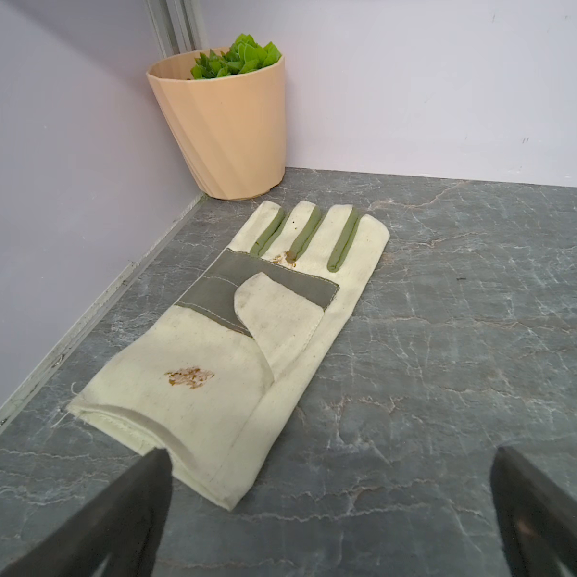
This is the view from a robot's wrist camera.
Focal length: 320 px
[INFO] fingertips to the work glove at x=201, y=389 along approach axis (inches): 3.7
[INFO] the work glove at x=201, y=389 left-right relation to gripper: left
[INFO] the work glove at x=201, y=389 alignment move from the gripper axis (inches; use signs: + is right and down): -3.0, 2.4
